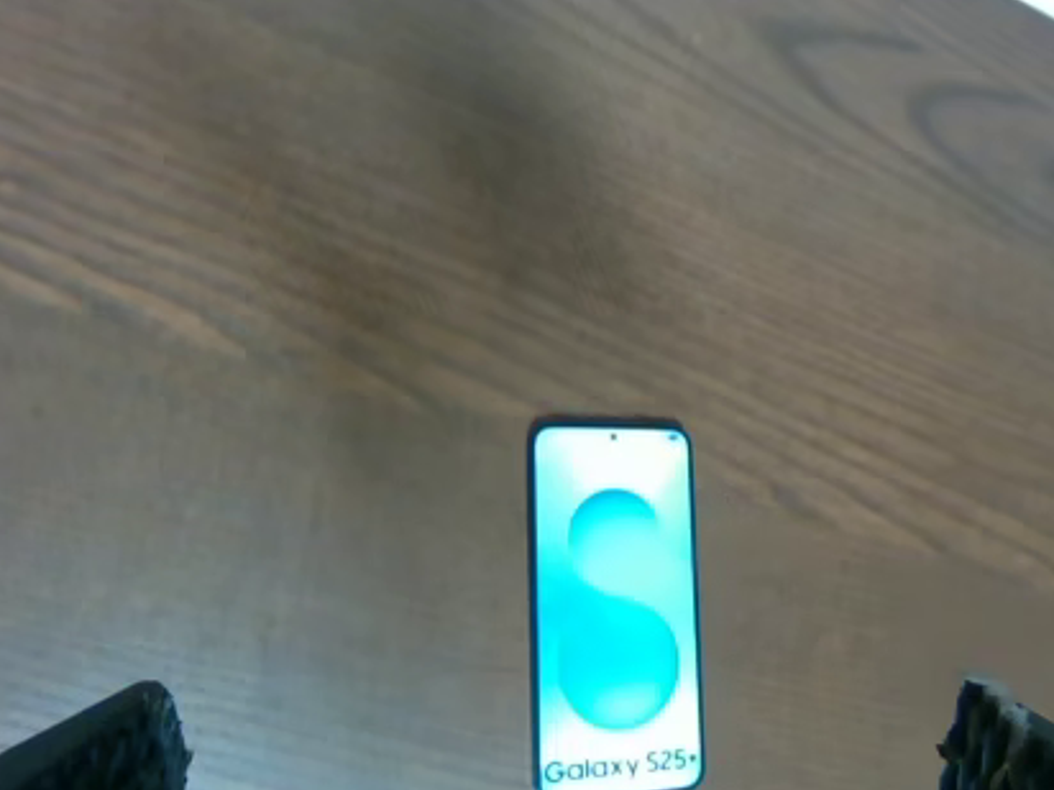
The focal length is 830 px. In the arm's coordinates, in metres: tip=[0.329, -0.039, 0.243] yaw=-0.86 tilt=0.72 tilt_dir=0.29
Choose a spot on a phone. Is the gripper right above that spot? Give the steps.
Phone: pixel (610, 464)
Where the gripper would land: (360, 644)
Offset right in the picture: about 0.101 m
Offset up in the picture: about 0.078 m
Picture right, in the arm's axes = (cos(yaw), sin(yaw)) = (cos(-0.86), sin(-0.86)) = (0.652, -0.758)
Picture up, in the arm's axes = (-sin(yaw), cos(yaw)) = (0.758, 0.652)
Move = offset right * picture right + offset up * picture up = 0.101 * (0.652, -0.758) + 0.078 * (0.758, 0.652) = (0.125, -0.026) m
Target = tip + move = (0.329, -0.039) + (0.125, -0.026) = (0.454, -0.065) m
Distance to move = sqrt(0.125^2 + (-0.026)^2) = 0.128 m
Lined up (within 0.02 m)? 0.128 >= 0.02, so no
